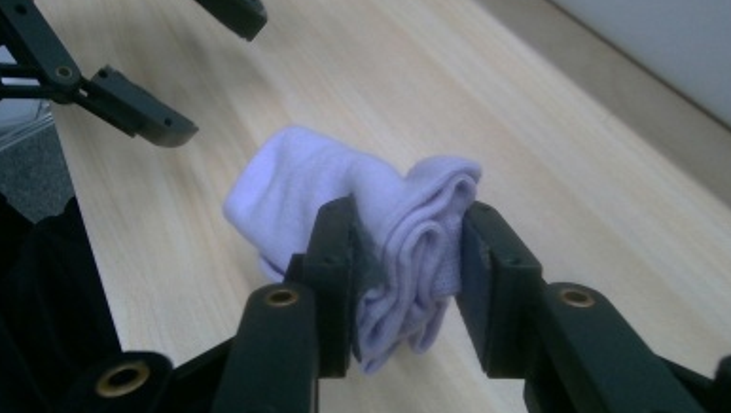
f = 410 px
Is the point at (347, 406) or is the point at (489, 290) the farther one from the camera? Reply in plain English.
The point at (347, 406), I'd say.
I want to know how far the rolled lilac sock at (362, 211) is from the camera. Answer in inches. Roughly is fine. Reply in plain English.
4 inches, roughly.
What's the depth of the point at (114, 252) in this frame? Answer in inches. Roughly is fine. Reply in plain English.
About 7 inches from the camera.
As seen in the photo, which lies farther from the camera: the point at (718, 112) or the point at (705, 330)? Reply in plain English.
The point at (718, 112).
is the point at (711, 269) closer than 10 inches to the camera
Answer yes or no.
Yes.
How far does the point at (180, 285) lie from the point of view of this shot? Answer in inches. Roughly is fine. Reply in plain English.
I'd estimate 7 inches.
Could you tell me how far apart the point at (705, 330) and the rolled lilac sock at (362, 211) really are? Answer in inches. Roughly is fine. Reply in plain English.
It's about 6 inches.
